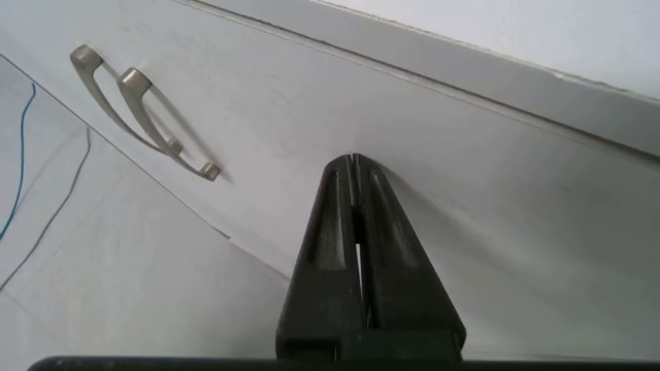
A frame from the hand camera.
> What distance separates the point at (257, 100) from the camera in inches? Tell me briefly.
About 6.5 inches from the camera.
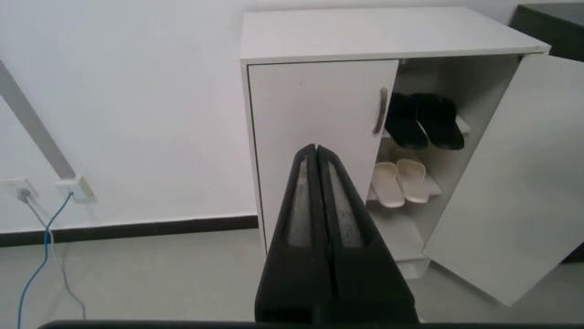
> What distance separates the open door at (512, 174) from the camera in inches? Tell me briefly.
About 29.3 inches from the camera.
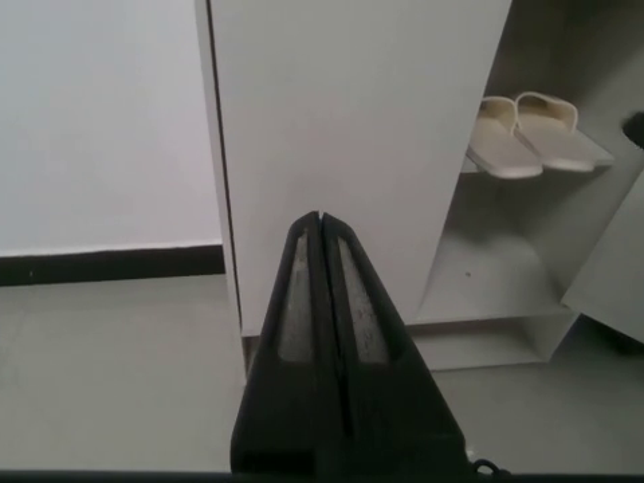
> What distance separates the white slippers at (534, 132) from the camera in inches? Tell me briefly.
About 27.7 inches from the camera.
